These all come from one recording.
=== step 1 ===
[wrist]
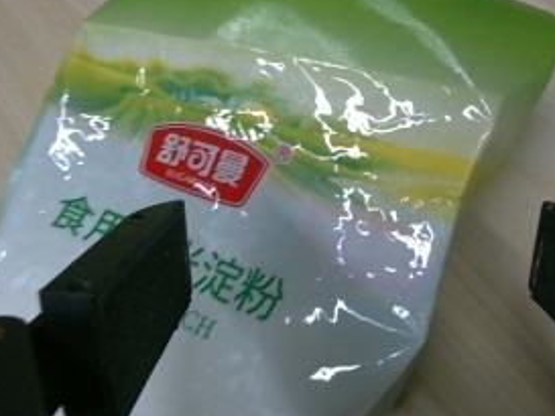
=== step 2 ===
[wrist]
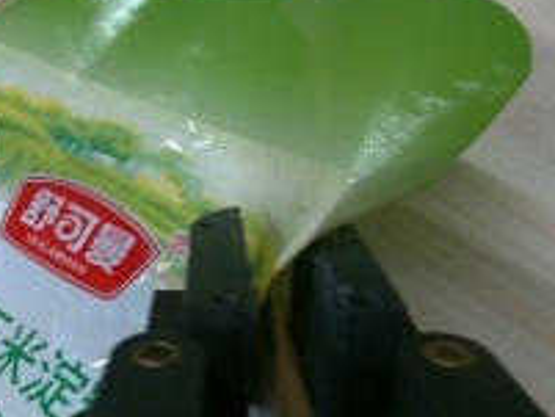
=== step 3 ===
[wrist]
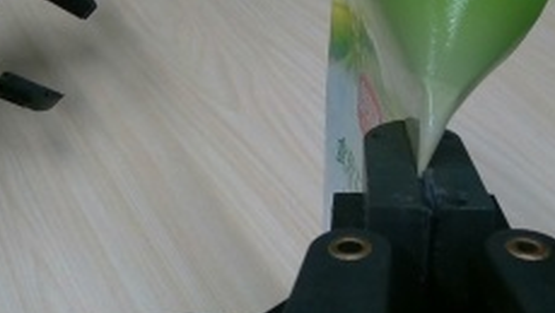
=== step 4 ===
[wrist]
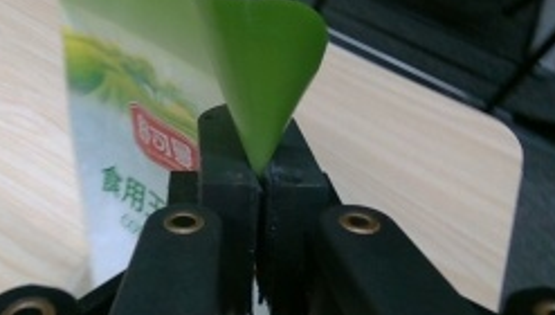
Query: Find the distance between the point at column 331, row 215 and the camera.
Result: 7.6cm or so.
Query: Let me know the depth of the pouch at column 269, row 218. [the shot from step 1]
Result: Somewhere near 12.2cm.
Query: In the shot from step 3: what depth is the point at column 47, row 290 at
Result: I'd say 37.2cm.
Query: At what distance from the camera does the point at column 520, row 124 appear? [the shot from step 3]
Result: Estimated at 36.7cm.
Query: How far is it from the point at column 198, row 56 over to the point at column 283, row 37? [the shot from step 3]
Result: ~7.3cm
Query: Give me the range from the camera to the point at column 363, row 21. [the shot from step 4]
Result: Its depth is about 123.2cm.
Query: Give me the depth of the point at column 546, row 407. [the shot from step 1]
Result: Close to 10.6cm.
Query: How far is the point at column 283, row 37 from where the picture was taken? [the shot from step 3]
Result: Around 44.8cm.
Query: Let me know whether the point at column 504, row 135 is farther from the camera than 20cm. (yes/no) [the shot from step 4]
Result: Yes
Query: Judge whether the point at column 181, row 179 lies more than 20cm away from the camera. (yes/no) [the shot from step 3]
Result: Yes
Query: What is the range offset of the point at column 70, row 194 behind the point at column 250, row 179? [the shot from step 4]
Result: Around 19.7cm deeper.
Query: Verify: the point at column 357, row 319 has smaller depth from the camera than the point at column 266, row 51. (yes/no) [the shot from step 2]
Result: Yes
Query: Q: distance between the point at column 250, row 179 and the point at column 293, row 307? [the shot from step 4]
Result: Just about 2.2cm.
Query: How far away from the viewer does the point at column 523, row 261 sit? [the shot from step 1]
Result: Around 11.3cm.
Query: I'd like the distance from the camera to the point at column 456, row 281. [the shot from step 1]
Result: About 11.9cm.
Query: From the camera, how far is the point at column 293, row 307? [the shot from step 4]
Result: Its depth is about 8.4cm.
